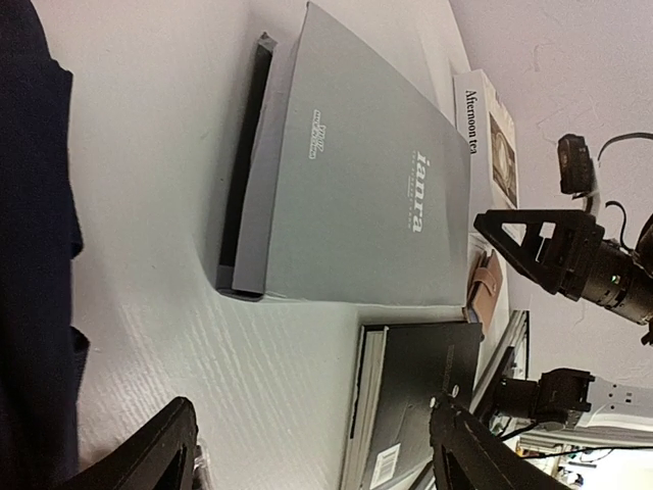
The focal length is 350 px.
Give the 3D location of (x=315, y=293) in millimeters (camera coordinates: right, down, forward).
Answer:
(-1, 25, 159)

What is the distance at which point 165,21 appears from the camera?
145 millimetres

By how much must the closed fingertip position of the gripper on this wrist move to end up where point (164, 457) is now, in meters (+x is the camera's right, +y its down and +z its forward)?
(-0.037, 0.001, -0.027)

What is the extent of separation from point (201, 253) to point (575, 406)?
49.8 cm

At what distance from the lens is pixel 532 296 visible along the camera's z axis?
559 mm

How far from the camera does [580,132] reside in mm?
420

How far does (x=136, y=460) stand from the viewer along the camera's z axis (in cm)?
5.6

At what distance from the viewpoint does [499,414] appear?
1.461 ft

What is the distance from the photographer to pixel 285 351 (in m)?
0.20

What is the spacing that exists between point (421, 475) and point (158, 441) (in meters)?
0.37

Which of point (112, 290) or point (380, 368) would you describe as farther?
point (380, 368)

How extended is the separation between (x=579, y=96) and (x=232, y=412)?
598 mm

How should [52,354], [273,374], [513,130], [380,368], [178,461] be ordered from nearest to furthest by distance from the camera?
[178,461] < [52,354] < [273,374] < [380,368] < [513,130]

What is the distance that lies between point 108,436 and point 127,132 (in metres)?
0.14

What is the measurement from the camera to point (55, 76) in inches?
4.04

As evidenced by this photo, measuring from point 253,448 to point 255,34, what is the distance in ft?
0.81

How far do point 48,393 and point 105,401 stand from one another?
0.03 m

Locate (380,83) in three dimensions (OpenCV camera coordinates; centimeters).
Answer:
(3.9, -9.8, 20.3)

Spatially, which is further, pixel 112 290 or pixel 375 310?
pixel 375 310

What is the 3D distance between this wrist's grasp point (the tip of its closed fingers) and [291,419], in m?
0.12

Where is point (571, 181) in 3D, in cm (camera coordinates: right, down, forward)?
(22.6, -5.1, 24.9)

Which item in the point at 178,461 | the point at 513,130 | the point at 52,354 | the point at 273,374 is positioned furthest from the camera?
the point at 513,130

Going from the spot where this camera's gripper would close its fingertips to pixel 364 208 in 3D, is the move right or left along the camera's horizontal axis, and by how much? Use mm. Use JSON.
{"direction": "right", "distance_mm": 25}

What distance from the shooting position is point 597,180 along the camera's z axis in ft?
0.78

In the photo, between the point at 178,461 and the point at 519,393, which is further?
the point at 519,393

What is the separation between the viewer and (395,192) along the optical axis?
21.1cm

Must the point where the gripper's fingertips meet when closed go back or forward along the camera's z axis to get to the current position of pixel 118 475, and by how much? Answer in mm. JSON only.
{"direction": "back", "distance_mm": 44}
